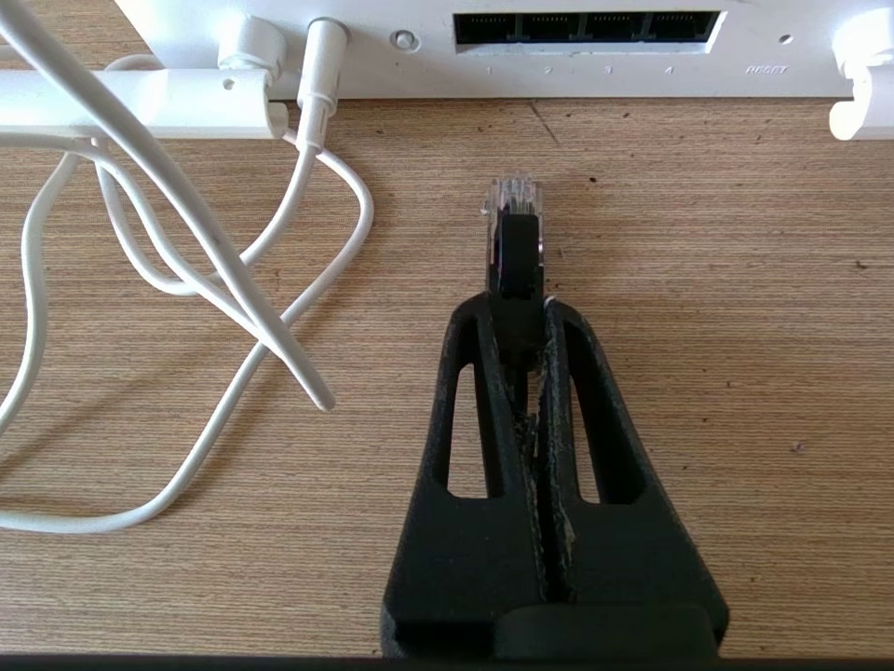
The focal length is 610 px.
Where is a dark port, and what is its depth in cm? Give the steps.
Position in the image: (503, 29)
Edges: (455, 29), (713, 26)
Size in pixels = √((713 − 455)² + (29 − 26)²) = 258 px
Actual size ≈ 5.9 cm
Distance = focal length × actual size ÷ size in pixels = 610 × 5.9 ÷ 258 = 13.9 cm
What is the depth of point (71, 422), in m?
0.143
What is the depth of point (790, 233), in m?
0.148
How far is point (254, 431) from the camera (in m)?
0.140
